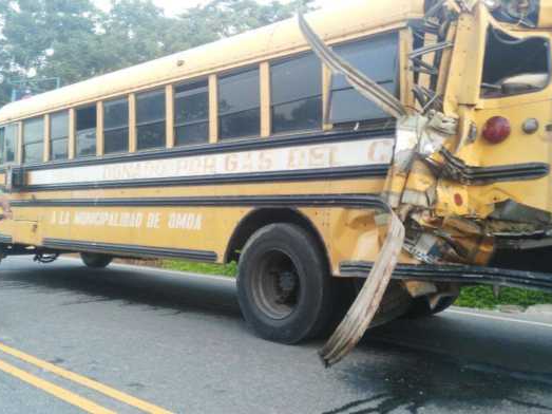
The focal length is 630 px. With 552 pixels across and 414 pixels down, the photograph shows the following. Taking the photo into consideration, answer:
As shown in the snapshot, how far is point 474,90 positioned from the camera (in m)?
4.25

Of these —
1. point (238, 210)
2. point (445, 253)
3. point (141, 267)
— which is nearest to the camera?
point (445, 253)

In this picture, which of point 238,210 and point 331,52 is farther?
point 238,210

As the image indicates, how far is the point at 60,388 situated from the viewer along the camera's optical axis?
401cm

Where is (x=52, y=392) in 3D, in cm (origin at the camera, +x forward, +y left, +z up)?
(393, 140, -116)

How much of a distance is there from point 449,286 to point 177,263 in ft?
25.9

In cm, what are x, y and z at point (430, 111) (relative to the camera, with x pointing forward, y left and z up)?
(423, -105, 65)

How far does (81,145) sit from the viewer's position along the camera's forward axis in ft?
25.4

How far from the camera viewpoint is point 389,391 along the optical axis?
4.01 metres

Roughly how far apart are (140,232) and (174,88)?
159 centimetres

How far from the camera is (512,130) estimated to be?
4194 millimetres

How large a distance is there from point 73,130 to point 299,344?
14.2 ft

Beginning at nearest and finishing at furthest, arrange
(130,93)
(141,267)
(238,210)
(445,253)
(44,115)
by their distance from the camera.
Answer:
(445,253) < (238,210) < (130,93) < (44,115) < (141,267)

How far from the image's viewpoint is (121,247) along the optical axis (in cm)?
695

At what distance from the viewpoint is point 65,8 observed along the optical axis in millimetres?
35351

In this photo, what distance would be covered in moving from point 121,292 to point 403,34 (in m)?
5.22

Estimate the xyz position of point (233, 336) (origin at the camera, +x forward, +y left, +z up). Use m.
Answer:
(5.51, 0.37, -1.14)

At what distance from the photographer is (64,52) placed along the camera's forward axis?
28.8 meters

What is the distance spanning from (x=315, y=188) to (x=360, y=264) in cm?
82

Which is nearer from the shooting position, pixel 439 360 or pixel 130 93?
pixel 439 360

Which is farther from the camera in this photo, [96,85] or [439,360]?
[96,85]

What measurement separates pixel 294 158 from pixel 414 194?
1.39 metres

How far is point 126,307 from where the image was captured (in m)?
6.89
